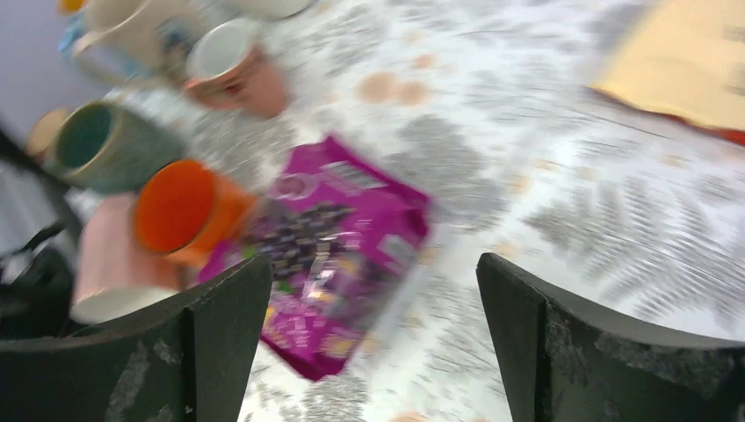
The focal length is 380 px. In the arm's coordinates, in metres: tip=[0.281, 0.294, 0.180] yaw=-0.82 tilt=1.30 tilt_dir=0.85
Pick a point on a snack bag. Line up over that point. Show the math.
Snack bag: at (340, 229)
Spot straight below the gripper: (446, 319)
Error right in the picture ≈ -0.058 m
Error up in the picture ≈ 0.055 m
Picture right, in the arm's axes = (cos(yaw), sin(yaw)) = (cos(-0.82), sin(-0.82)) = (0.682, -0.731)
Picture up, in the arm's axes = (-sin(yaw), cos(yaw)) = (0.731, 0.682)
Move = error right · picture right + error up · picture up = -0.058 · (0.682, -0.731) + 0.055 · (0.731, 0.682) = (0.001, 0.080) m
New position = tip + move = (0.281, 0.294) + (0.001, 0.080) = (0.282, 0.374) m
Length of the move = √(0.001² + 0.080²) = 0.080 m
Lined up already (within 0.02 m)? 0.080 ≥ 0.02, so no
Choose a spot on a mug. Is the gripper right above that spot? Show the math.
Mug: at (234, 81)
Spot straight below the gripper: (446, 319)
Error right in the picture ≈ -0.171 m
Error up in the picture ≈ 0.216 m
Picture right, in the arm's axes = (cos(yaw), sin(yaw)) = (cos(-0.82), sin(-0.82)) = (0.682, -0.731)
Picture up, in the arm's axes = (-sin(yaw), cos(yaw)) = (0.731, 0.682)
Move = error right · picture right + error up · picture up = -0.171 · (0.682, -0.731) + 0.216 · (0.731, 0.682) = (0.041, 0.272) m
New position = tip + move = (0.281, 0.294) + (0.041, 0.272) = (0.322, 0.566) m
Length of the move = √(0.041² + 0.272²) = 0.275 m
Lined up (within 0.02 m)? 0.275 ≥ 0.02, so no
